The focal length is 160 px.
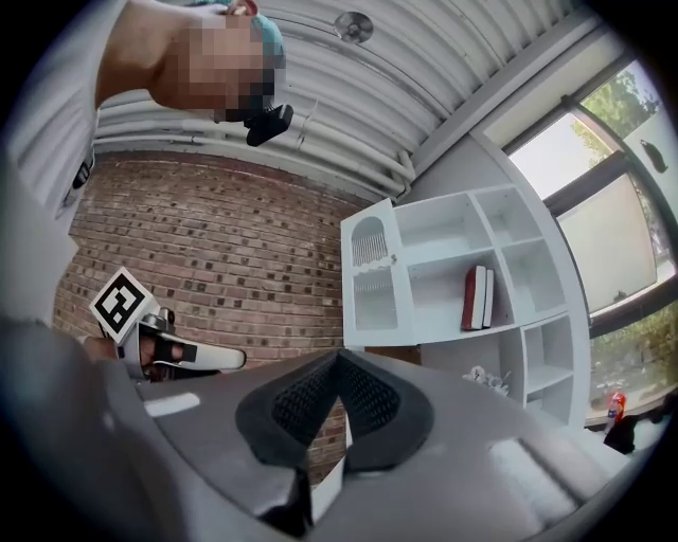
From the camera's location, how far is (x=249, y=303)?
757mm

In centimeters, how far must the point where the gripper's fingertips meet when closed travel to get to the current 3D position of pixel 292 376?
3.9

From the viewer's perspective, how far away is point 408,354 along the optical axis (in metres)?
1.102

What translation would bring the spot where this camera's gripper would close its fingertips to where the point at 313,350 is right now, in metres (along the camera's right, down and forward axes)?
(-0.139, 0.394, 0.705)

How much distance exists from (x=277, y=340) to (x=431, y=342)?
0.709m

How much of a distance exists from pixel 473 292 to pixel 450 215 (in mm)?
468

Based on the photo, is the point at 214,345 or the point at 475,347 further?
the point at 475,347

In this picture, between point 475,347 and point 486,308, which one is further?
point 475,347

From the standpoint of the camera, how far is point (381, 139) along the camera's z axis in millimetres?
1279

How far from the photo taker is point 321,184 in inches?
52.42

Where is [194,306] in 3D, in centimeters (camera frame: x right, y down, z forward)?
(-71.7, 18.5, 62.0)

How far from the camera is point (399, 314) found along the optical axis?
0.565 m

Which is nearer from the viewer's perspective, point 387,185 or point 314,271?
point 314,271

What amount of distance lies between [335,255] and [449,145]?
57.07 inches

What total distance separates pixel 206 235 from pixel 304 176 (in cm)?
93.4

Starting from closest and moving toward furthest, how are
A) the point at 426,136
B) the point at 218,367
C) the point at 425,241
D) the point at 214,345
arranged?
the point at 218,367 < the point at 214,345 < the point at 425,241 < the point at 426,136

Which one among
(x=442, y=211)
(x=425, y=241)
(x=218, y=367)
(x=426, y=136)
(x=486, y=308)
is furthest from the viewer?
(x=426, y=136)

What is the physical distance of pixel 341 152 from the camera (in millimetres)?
1130

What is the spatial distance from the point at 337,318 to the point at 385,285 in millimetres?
414

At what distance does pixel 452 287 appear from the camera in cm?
74.2

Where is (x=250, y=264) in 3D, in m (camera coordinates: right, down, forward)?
(-0.498, -0.028, 0.828)

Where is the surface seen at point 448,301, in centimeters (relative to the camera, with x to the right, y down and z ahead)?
(56.7, 16.8, 73.5)

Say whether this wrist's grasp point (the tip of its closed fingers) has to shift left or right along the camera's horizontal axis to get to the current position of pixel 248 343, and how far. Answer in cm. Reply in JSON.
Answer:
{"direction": "left", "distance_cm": 44.2}

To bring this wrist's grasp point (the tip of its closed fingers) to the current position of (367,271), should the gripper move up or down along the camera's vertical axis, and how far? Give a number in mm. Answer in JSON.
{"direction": "up", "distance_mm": 42}

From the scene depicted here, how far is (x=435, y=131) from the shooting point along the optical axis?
3.630ft

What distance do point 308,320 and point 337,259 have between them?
451mm

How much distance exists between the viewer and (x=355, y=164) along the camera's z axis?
1.150 metres
